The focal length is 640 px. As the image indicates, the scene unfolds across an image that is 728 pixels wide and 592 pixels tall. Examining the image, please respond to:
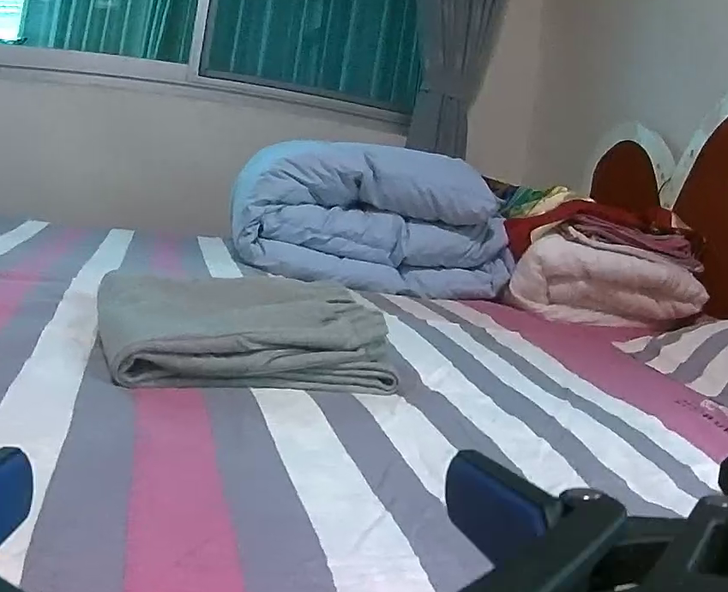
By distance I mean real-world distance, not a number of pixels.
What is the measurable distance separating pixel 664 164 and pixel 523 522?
1.704m

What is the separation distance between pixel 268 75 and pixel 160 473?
182.4cm

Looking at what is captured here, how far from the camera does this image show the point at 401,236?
1190 mm

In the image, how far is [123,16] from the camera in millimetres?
1778

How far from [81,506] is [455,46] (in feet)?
6.629

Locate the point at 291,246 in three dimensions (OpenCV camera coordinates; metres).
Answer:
(-0.127, -0.087, 1.121)

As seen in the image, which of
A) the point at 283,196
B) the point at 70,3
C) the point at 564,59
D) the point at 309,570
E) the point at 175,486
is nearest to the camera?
the point at 309,570

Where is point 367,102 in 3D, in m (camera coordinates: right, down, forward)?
(0.026, -0.647, 2.093)

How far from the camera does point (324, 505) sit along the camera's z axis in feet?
1.204

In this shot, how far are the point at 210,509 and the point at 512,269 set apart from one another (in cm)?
103.5

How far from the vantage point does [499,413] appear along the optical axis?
0.610m

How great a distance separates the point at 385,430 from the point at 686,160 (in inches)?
53.39

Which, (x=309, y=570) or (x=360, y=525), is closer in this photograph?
(x=309, y=570)

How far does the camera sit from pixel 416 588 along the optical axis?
0.985 feet

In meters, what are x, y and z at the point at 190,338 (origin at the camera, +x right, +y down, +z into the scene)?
(-0.146, 0.036, 0.528)

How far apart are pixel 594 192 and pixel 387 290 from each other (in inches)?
38.76

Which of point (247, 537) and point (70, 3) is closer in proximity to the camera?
point (247, 537)

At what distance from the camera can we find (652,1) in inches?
65.11

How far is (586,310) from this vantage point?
1.273 metres

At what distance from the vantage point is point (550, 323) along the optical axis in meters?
1.168

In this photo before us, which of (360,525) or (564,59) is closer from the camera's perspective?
(360,525)

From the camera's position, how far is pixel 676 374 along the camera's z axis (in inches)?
37.69

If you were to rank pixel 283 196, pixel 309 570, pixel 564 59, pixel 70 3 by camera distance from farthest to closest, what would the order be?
pixel 564 59 → pixel 70 3 → pixel 283 196 → pixel 309 570
